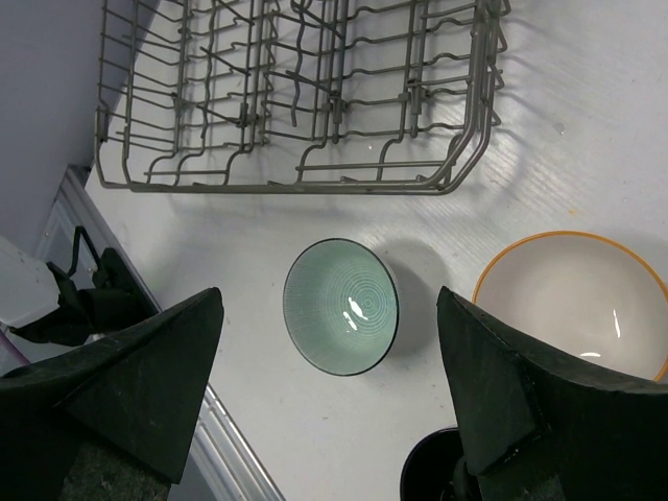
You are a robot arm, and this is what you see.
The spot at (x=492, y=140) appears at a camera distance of 330mm.
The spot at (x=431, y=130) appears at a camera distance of 356mm.
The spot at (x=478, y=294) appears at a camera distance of 285mm.
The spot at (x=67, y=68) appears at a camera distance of 606mm.
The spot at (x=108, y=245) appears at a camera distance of 633mm.
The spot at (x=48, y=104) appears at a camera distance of 623mm.
